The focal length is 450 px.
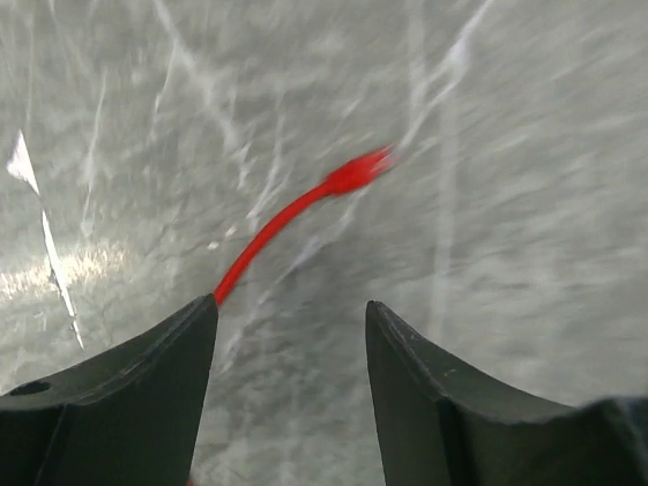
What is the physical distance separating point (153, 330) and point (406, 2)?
232 mm

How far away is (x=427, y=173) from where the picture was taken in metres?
0.255

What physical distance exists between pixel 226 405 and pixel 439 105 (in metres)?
0.198

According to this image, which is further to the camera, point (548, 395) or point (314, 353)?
point (548, 395)

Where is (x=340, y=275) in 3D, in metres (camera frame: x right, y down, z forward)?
(0.008, 0.017, 0.236)

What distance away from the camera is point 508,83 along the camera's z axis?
0.274 meters

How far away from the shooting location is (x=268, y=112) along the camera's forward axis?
9.05 inches

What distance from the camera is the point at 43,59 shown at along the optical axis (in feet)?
0.657

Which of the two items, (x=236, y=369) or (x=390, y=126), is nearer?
(x=236, y=369)

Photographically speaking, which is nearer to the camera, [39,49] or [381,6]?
[39,49]

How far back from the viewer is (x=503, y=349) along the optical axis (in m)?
0.263

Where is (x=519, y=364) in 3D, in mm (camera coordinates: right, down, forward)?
(114, 71, 265)

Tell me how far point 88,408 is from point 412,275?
0.202 metres

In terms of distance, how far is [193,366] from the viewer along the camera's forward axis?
121mm

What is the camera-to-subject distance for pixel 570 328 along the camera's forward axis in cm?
27.8

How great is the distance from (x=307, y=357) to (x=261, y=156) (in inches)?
4.10

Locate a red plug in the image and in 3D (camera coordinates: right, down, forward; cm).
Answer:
(365,170), at (2.2, -3.9, 24.3)

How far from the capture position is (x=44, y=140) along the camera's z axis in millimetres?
199
